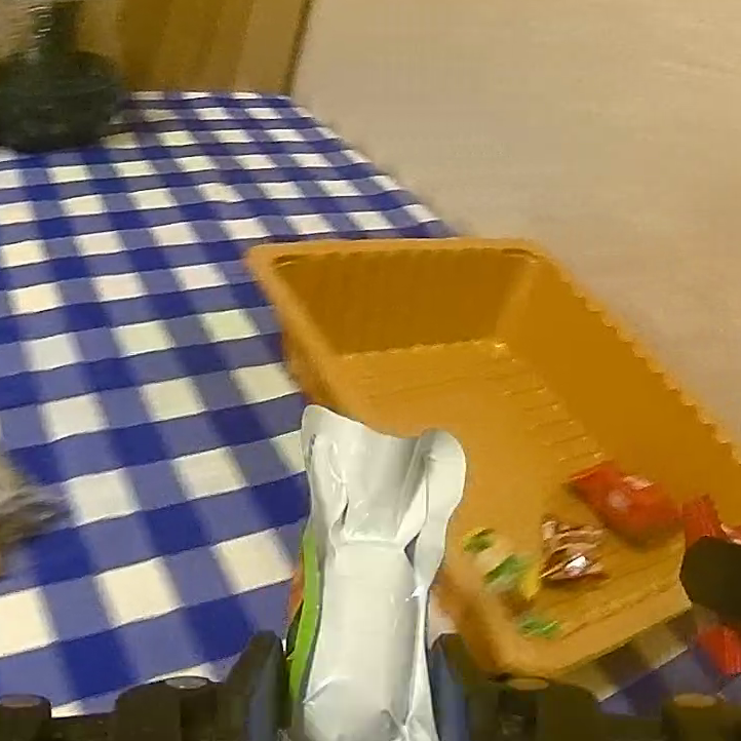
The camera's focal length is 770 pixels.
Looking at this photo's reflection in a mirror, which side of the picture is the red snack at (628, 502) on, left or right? left
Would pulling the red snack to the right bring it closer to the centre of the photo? no
